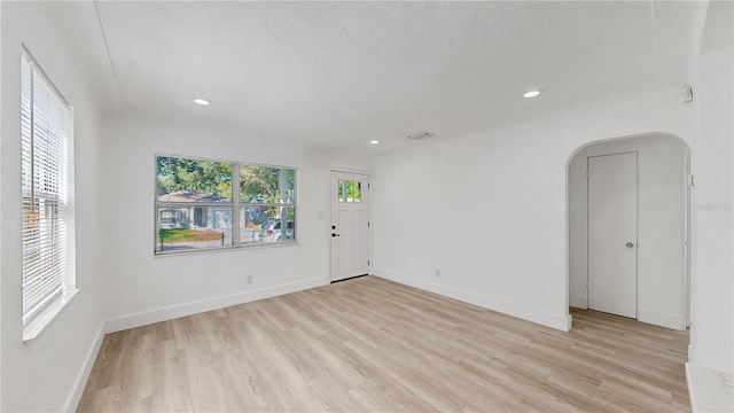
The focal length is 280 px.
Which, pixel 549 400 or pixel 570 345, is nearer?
pixel 549 400

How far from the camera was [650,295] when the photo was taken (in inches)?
128

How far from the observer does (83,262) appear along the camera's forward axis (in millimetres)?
2225

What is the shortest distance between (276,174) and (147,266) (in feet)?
6.71

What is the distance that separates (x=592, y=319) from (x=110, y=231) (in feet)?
18.7

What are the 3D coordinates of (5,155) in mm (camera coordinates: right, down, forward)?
(-1424, -201, 1095)

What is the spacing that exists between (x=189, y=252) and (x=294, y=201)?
1640 mm

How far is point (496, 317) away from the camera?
137 inches

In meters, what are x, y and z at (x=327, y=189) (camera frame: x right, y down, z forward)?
(-0.70, -0.30, 4.94)

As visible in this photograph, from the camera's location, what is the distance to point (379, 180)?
5504 mm

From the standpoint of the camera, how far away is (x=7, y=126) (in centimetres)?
111

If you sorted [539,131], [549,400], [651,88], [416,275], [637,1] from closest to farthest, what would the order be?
[637,1], [549,400], [651,88], [539,131], [416,275]

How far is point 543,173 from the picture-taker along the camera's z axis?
3291mm

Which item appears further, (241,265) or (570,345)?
(241,265)

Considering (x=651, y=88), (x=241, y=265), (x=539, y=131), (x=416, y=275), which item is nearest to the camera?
(x=651, y=88)

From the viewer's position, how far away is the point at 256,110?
3027 millimetres

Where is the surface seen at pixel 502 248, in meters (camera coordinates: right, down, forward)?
(1.79, 0.55, 3.66)

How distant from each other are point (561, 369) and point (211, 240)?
4133mm

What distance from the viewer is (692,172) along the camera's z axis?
223cm

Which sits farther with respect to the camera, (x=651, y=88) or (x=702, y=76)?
(x=651, y=88)

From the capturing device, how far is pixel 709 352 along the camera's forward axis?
1554 millimetres

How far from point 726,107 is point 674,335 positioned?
2.73 m

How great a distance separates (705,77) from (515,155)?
1992mm
